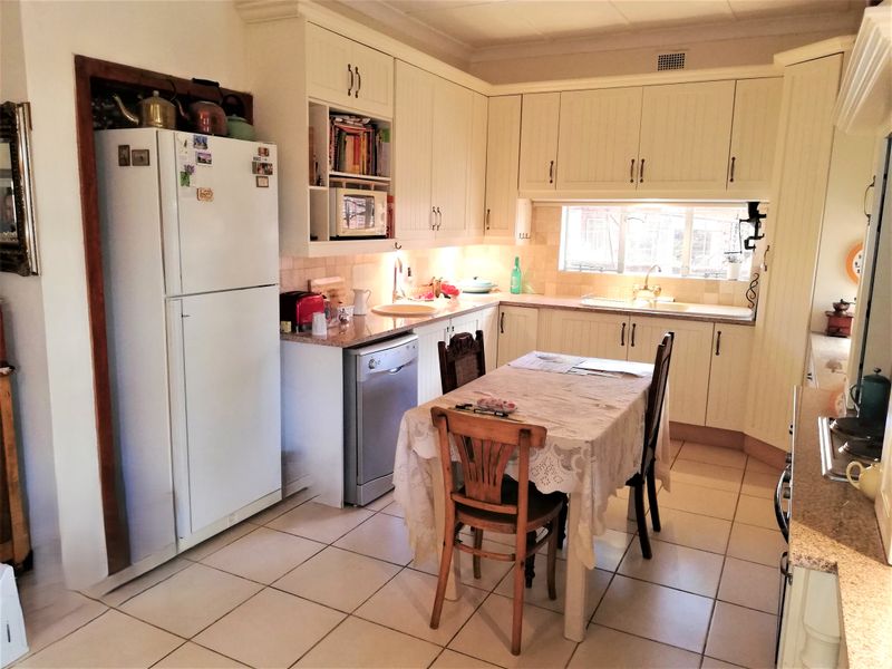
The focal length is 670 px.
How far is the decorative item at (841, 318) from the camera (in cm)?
392.3
